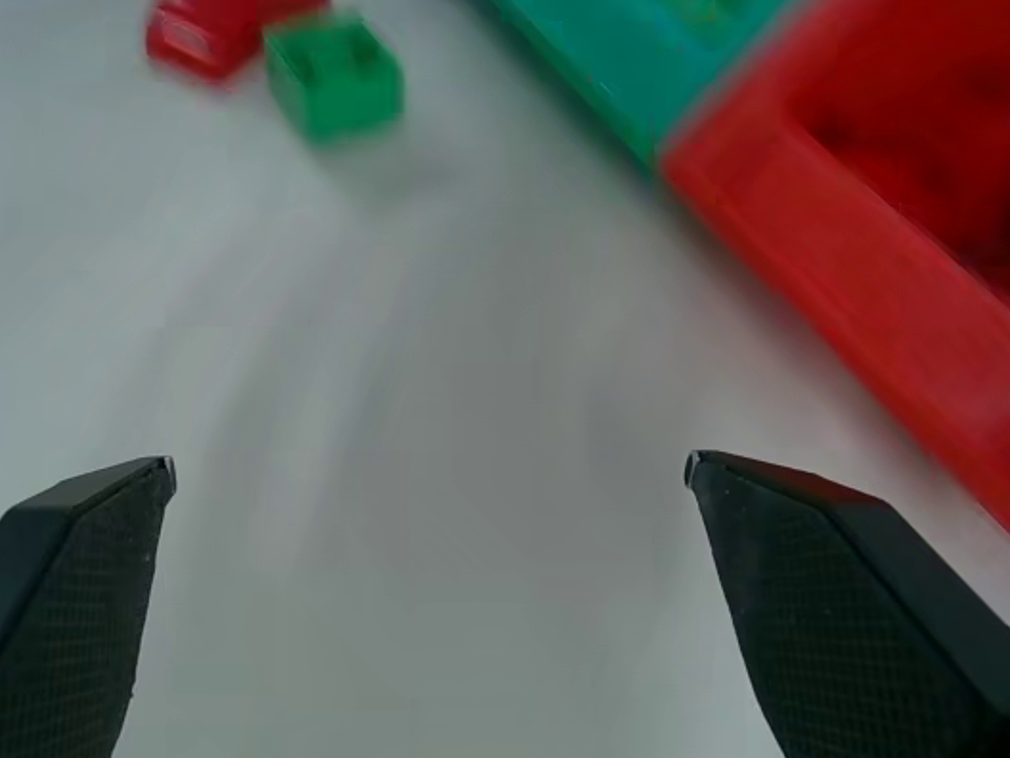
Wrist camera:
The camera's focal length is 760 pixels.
For a two-finger grasp, how wide is the green four-stud block at 335,79 in cm? Leave out the unit. 3.7
Which is closer: the red block at 878,217, the green four-stud block at 335,79? red block
